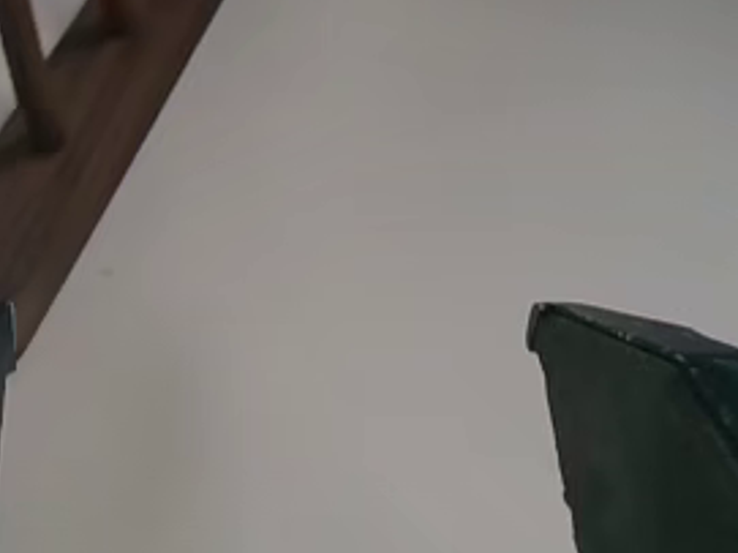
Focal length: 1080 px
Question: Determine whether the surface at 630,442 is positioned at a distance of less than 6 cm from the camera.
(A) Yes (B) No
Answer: B

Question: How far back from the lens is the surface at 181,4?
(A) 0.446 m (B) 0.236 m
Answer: B

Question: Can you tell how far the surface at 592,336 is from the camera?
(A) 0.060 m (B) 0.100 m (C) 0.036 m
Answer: B

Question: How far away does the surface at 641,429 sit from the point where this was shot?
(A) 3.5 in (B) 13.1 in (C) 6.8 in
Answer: A

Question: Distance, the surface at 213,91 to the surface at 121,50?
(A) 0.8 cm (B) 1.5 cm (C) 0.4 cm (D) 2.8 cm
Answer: D

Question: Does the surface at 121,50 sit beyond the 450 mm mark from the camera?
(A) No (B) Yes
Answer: A

